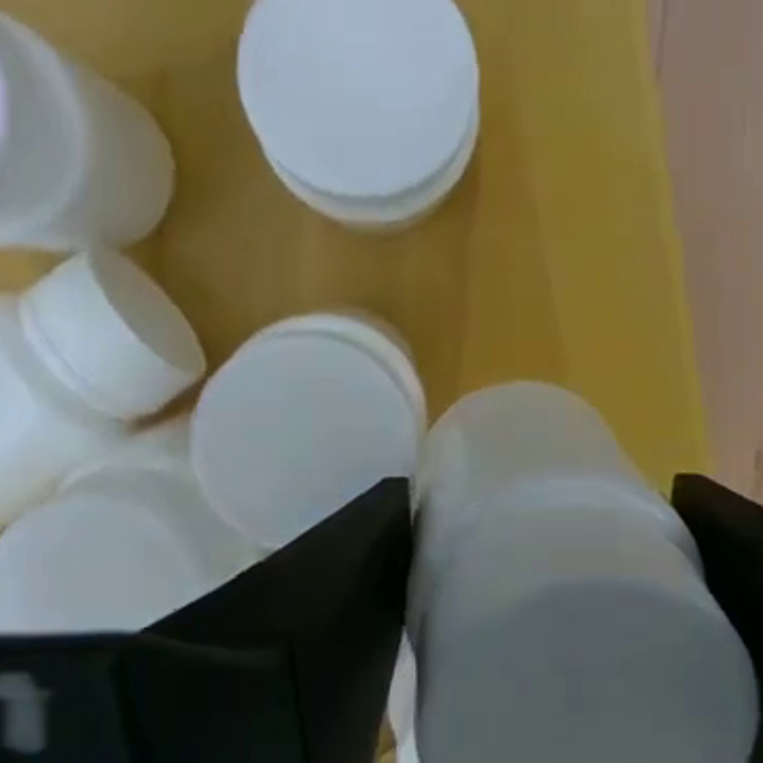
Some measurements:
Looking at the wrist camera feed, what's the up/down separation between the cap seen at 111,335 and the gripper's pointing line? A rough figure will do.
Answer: 2 cm up.
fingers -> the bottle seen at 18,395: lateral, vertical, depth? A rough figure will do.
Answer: 10 cm to the left, 1 cm up and 3 cm forward.
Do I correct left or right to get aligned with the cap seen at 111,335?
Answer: Left.
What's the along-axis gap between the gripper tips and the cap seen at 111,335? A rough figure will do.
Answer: 3 cm.
